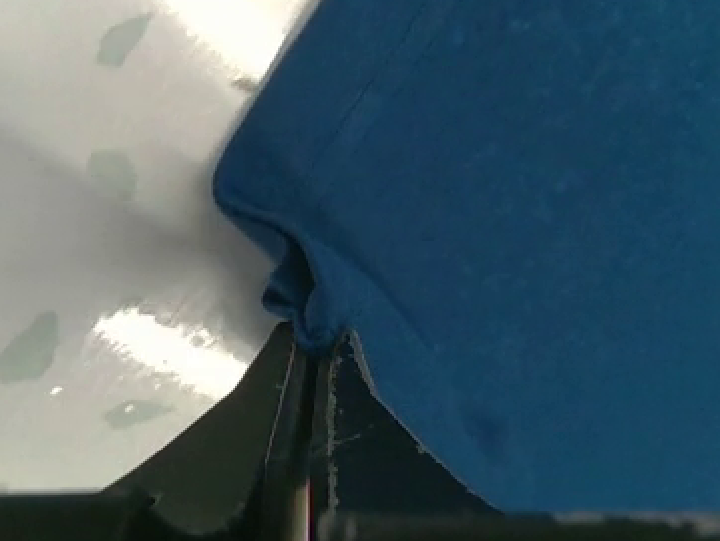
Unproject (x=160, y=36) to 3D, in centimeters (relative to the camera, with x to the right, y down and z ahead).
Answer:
(-3.9, -4.5, 14.6)

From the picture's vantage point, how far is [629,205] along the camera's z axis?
0.207 meters

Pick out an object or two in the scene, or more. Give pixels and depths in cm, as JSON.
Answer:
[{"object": "cloth", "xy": [665, 88], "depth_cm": 19.8}]

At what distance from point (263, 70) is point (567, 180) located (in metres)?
0.086

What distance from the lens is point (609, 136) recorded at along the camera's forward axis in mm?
197

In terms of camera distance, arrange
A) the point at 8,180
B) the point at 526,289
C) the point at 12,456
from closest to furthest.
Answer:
the point at 8,180, the point at 12,456, the point at 526,289

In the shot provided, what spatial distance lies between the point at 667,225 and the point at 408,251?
77 millimetres

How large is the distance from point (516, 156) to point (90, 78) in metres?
0.101

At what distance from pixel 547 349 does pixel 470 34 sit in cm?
8.9

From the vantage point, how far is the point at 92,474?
0.174 metres

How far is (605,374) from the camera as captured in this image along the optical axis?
22.3 cm

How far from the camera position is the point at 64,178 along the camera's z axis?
14.9 cm

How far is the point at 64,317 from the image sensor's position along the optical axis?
0.522 feet

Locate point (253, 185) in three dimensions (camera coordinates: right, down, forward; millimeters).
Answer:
(-23, -18, 166)

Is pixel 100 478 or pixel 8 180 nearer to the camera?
pixel 8 180

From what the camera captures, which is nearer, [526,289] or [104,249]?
[104,249]

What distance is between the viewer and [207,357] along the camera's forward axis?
175mm

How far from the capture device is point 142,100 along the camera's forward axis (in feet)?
0.489
